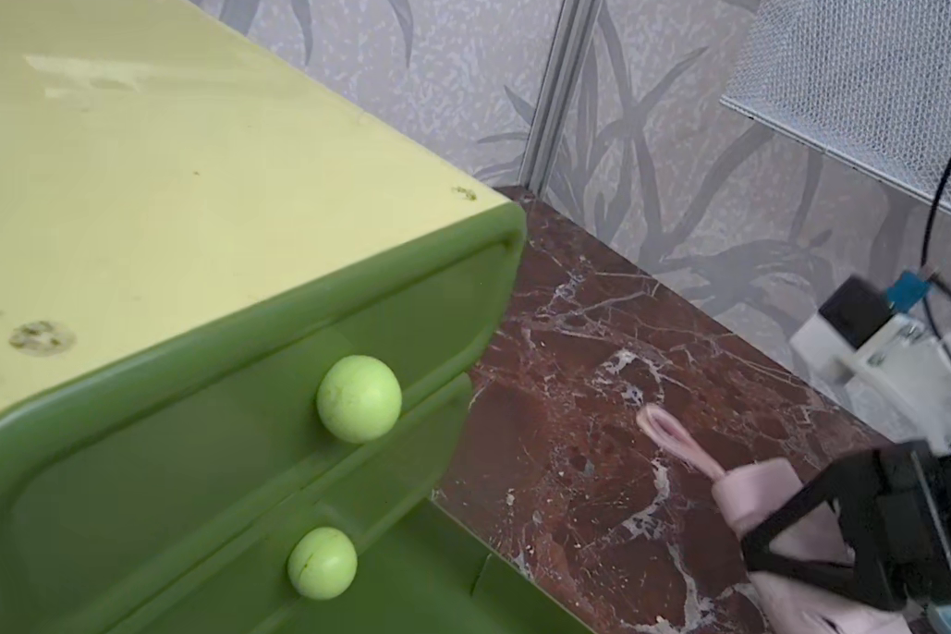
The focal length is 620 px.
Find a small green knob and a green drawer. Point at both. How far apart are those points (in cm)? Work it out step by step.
Small green knob: pixel (358, 392), depth ≈ 17.0 cm
Green drawer: pixel (117, 477), depth ≈ 12.5 cm
Gap across the image ≈ 4.1 cm
Depth gap = 17.0 − 12.5 = 4.5 cm
Total distance = √(gap across the image² + depth gap²) = √(4.1² + 4.5²) = 6.1 cm
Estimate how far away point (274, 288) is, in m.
0.14
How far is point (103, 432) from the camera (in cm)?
11.6
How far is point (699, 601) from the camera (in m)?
0.41
